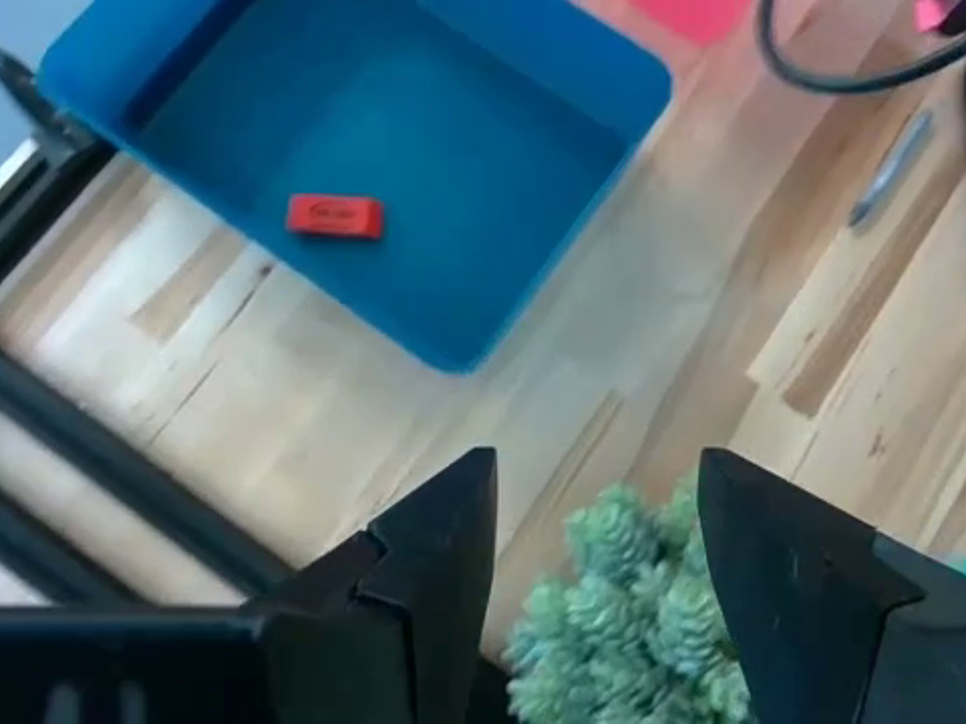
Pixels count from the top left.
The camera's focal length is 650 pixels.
Turn this picture through a half turn: is the red eraser then on the left or right of it?

right

Drag the red eraser horizontally toward the nearest side edge of the frame. Which of its sides is at the front, left or right?

left

